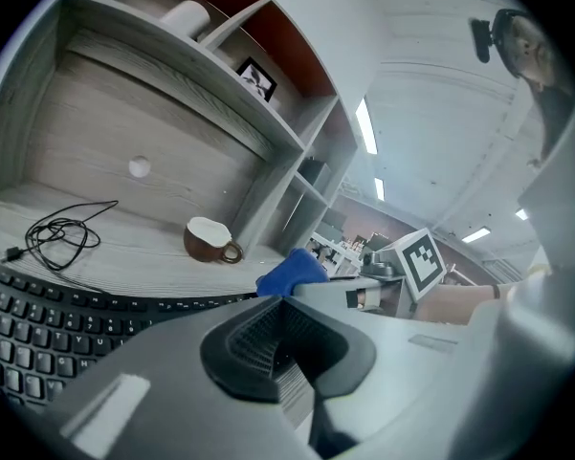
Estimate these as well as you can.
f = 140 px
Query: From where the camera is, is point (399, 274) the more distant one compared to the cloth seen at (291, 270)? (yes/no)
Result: No.
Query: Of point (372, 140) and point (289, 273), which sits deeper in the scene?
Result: Point (372, 140).
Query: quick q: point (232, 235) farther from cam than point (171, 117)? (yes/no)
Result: Yes.
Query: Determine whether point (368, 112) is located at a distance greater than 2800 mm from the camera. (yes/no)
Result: No.
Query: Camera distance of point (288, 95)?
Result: Approx. 352 mm.
